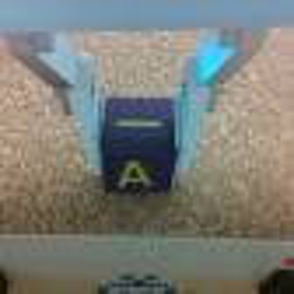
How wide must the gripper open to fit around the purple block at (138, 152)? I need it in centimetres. That'd be about 3.4 centimetres.
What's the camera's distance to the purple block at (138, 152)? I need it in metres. I'd say 0.180 metres.
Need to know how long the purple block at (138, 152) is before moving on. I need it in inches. Around 2.0 inches long.
